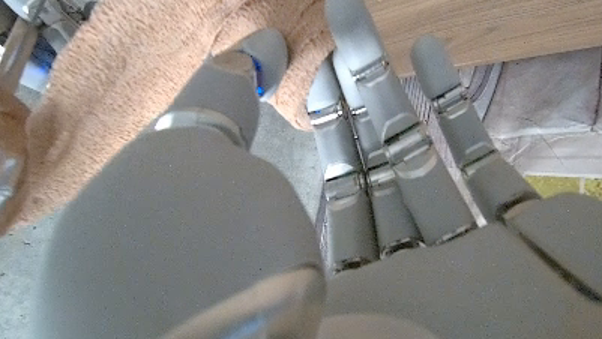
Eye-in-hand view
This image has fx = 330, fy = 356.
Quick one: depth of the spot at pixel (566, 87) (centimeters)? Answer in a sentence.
The camera sees the spot at pixel (566, 87) at a depth of 44.8cm.
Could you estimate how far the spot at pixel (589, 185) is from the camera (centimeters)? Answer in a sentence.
The spot at pixel (589, 185) is at a depth of 38.8cm.
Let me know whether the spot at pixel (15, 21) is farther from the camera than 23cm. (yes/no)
Yes
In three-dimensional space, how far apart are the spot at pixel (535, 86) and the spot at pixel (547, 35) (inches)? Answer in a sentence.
The actual distance between the spot at pixel (535, 86) and the spot at pixel (547, 35) is close to 3.3in.
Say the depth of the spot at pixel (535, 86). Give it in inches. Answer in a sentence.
The depth of the spot at pixel (535, 86) is 19.5in.
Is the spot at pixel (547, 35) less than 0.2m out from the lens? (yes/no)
No
